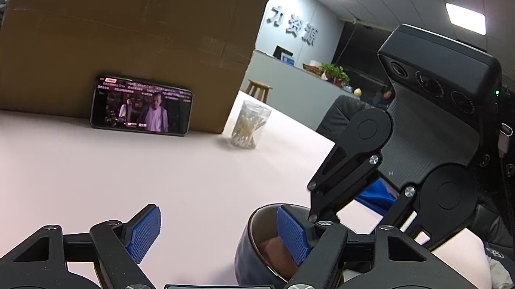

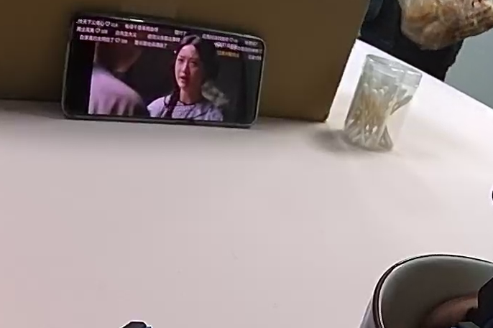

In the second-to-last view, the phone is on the left.
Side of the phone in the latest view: left.
